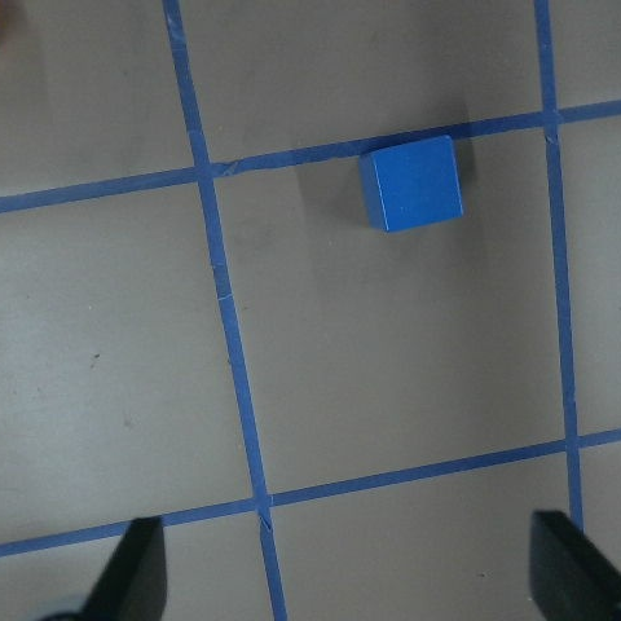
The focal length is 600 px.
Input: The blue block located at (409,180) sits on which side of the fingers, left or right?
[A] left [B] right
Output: [B]
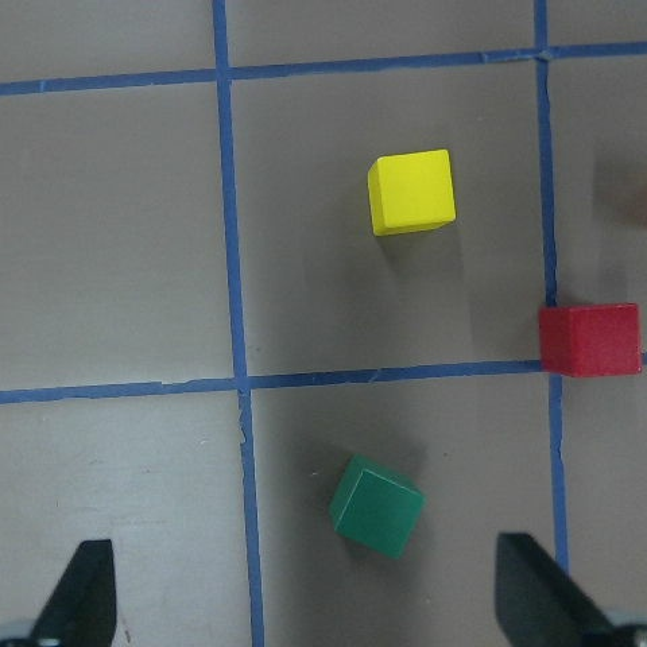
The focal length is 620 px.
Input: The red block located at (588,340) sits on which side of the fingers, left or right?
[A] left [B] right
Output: [B]
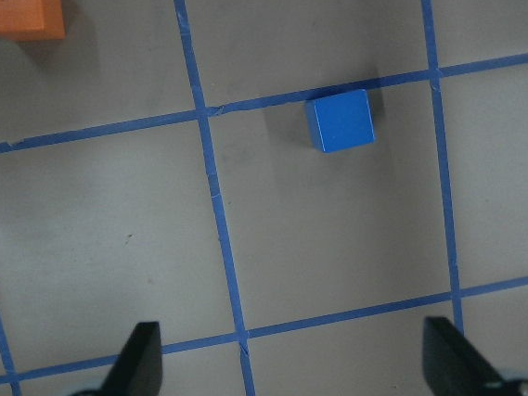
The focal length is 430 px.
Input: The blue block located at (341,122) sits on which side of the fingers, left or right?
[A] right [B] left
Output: [A]
